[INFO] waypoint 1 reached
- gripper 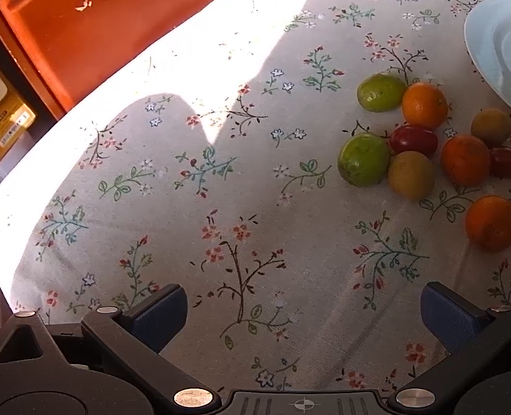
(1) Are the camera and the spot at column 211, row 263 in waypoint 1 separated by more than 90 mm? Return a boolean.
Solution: true
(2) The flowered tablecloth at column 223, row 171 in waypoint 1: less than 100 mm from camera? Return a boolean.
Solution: false
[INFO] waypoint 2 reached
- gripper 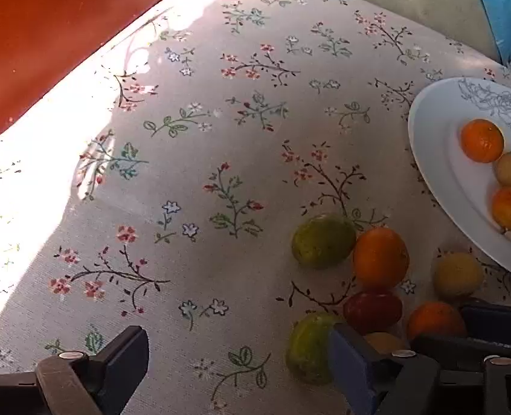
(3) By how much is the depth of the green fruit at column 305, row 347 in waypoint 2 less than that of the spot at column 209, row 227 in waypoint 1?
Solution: 42 mm
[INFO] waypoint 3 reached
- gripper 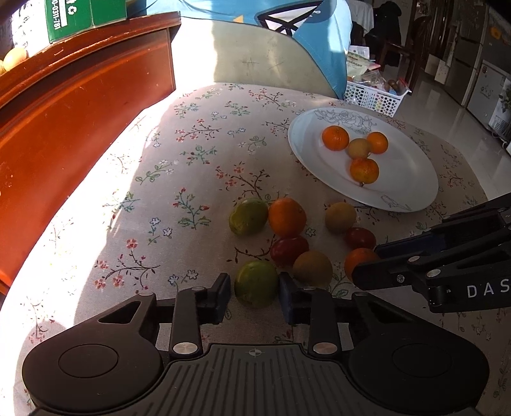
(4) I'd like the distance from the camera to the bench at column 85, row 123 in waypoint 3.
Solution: 221 mm
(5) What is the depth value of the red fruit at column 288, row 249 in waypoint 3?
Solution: 170 mm
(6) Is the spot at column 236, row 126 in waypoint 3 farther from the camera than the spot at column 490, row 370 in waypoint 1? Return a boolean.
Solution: true
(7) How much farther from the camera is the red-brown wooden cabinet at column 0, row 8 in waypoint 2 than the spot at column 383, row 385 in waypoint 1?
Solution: 64 mm
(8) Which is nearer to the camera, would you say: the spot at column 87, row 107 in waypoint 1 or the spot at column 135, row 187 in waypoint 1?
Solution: the spot at column 135, row 187 in waypoint 1
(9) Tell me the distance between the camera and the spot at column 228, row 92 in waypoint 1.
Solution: 279 mm
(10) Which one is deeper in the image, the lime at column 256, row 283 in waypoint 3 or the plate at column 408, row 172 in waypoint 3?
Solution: the plate
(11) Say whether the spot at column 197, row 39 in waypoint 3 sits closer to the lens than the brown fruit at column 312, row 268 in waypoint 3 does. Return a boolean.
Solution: false
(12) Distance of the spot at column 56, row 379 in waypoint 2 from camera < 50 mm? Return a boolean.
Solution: false
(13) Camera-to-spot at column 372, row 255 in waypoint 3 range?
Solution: 154 mm
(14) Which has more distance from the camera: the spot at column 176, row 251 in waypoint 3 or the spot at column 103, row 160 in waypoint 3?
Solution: the spot at column 103, row 160 in waypoint 3
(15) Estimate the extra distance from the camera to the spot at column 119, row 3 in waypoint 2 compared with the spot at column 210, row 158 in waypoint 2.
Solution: 55 mm
